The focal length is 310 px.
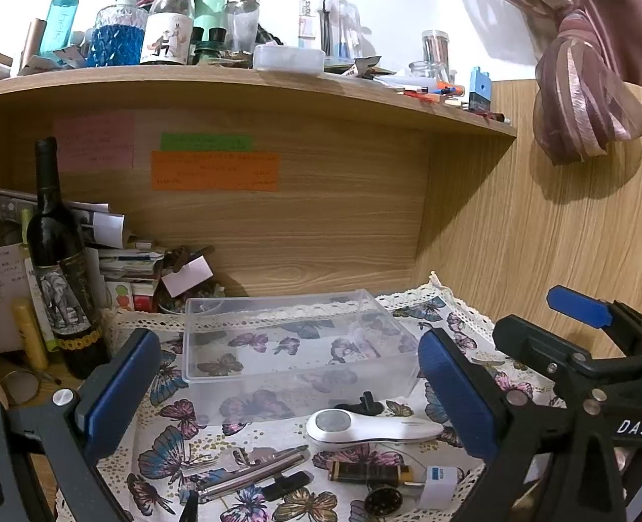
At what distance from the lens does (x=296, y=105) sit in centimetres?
36.5

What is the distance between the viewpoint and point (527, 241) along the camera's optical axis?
40.0 centimetres

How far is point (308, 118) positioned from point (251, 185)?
0.15m

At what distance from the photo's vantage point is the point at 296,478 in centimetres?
23.1

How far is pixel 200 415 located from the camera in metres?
0.27

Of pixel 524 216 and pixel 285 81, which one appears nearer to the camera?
pixel 285 81

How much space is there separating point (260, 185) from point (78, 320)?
13.42 inches

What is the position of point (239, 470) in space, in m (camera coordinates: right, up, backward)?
(-0.068, -0.193, -0.231)

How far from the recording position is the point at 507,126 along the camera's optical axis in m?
0.38

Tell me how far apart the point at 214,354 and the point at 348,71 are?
383mm

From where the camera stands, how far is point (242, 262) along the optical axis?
20.56 inches

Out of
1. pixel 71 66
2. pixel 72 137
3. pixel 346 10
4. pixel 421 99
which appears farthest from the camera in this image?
pixel 346 10

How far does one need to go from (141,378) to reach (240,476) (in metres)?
0.21

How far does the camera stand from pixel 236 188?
0.47m

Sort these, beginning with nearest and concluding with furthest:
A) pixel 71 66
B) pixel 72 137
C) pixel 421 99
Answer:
1. pixel 71 66
2. pixel 421 99
3. pixel 72 137

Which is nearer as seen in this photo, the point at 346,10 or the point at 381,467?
the point at 381,467

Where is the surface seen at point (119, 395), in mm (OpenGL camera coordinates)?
(-56, -40, -69)

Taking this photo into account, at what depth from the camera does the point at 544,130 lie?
0.965 feet

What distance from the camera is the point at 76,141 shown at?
1.115 ft

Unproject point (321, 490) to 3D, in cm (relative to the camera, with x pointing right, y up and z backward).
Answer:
(0.6, -20.5, -22.2)

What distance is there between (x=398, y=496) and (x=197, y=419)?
204 mm

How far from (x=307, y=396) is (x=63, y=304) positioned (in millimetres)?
281
